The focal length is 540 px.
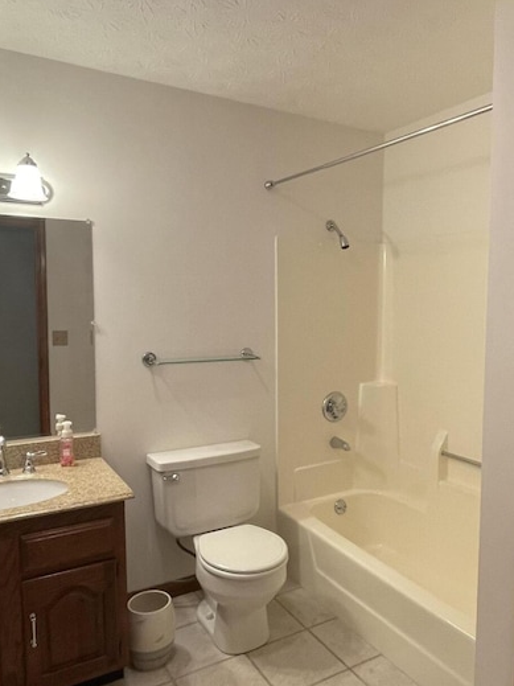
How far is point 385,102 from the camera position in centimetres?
260

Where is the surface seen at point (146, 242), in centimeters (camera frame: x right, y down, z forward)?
(-50, -46, 252)

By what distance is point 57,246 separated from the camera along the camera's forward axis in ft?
7.69

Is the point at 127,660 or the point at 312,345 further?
the point at 312,345

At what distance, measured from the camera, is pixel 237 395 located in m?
2.78

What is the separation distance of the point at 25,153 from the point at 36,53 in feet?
1.28

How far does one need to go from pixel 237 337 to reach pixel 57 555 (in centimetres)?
128

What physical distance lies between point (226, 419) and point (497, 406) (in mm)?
1553

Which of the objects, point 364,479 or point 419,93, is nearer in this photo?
point 419,93

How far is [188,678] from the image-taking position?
2121mm

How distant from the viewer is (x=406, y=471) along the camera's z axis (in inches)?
117

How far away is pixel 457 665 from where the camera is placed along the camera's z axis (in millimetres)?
1850

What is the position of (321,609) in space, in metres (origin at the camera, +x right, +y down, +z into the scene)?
(0.31, 1.27, 2.54)

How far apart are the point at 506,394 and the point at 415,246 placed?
5.46ft

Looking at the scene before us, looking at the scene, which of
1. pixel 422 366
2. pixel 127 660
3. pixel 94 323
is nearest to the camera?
pixel 127 660

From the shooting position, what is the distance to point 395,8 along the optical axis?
176 centimetres

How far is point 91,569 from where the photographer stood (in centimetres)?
196

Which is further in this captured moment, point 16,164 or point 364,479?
point 364,479

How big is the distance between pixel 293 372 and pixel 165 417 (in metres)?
0.73

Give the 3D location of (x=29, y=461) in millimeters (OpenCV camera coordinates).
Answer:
(-895, 475, 2212)

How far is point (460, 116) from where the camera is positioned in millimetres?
1808

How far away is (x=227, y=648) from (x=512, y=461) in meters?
1.51

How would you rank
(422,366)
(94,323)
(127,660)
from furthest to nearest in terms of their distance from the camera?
(422,366), (94,323), (127,660)
